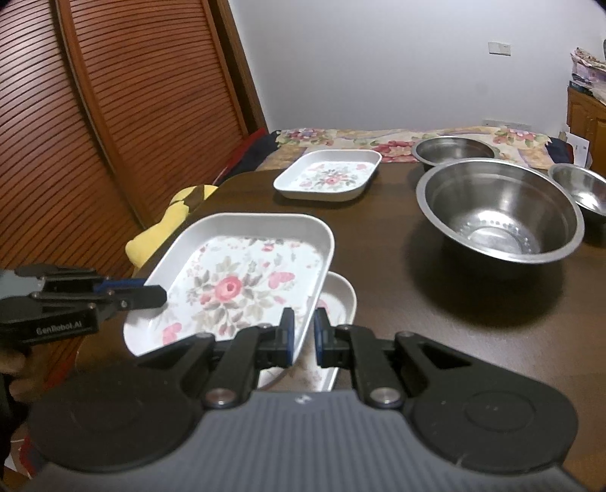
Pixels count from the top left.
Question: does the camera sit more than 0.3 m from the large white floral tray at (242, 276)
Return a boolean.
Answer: false

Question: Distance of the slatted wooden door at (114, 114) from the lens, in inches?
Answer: 25.8 in

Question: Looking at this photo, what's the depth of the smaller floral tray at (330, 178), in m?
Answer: 0.436 m

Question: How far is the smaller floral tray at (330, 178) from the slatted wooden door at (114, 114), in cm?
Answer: 75.6 cm

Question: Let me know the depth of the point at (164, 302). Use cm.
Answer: 18.6 cm

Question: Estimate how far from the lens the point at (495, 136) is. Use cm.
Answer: 101.8 cm

